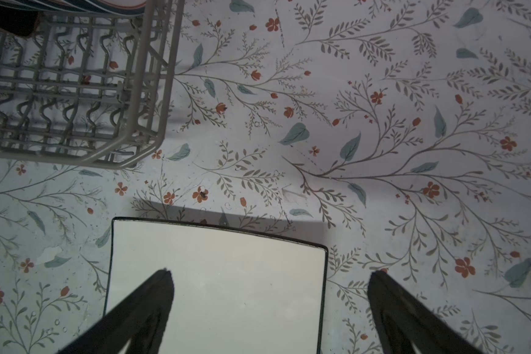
[request] with the dish rack at <74, 106> as reference, is the plate at <117, 0> up or down in the image
(A) down
(B) up
[reply] (B) up
[request] what side of the gripper is the dish rack at <74, 106> on, horizontally speaking, in this image?
(A) right
(B) left
[reply] (B) left
[request] Which way — right or left — should the gripper move to back off from the plate at <117, 0>?
(A) left
(B) right
[reply] (B) right
